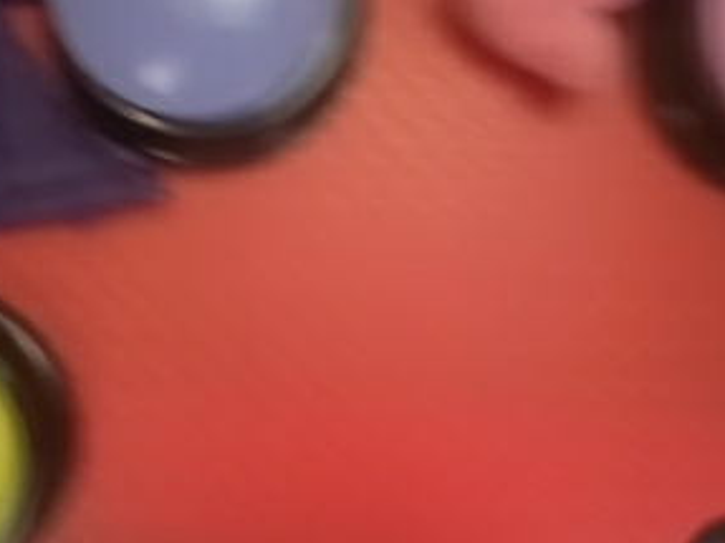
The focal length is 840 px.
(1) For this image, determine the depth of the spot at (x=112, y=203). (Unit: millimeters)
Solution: Roughly 224 mm from the viewpoint.
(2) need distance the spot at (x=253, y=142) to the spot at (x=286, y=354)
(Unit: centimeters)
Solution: I get 5.9 cm.
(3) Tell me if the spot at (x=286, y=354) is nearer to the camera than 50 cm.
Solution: Yes
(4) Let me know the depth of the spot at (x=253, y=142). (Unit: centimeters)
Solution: The camera is 22.7 cm from the spot at (x=253, y=142).
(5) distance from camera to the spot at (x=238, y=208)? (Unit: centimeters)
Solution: I'd estimate 23.5 cm.
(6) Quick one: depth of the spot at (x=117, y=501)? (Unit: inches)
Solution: 9.2 in.
